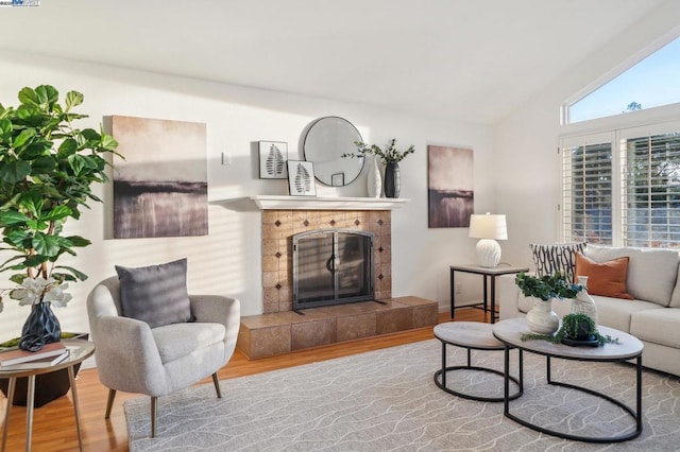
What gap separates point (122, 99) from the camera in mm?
3650

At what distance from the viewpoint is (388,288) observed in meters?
5.05

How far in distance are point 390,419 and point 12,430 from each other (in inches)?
84.1

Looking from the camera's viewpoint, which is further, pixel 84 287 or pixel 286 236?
pixel 286 236

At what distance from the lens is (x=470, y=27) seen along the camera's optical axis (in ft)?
13.1

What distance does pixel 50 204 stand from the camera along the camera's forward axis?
267 cm

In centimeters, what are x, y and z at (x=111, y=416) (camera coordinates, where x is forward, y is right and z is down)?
(271, -137, 114)

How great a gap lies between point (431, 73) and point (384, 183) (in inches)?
48.2

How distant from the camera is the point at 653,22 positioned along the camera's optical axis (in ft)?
14.2

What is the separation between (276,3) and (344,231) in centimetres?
228

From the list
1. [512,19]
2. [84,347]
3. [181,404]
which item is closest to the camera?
[84,347]

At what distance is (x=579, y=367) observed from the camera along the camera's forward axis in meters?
3.44

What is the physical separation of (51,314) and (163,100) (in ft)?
6.88

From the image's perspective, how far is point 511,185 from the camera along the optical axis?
5.78 meters

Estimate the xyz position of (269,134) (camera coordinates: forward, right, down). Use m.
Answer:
(4.32, -0.68, -0.88)

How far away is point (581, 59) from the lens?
4.90m

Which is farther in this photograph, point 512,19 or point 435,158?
point 435,158

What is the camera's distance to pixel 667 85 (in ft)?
14.1

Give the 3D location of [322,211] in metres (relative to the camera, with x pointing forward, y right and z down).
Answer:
(4.59, -0.18, -0.15)

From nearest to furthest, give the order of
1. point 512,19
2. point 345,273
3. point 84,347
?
point 84,347, point 512,19, point 345,273

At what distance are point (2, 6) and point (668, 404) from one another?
15.9 feet

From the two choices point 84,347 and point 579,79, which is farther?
point 579,79

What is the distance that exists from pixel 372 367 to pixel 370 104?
9.32 ft
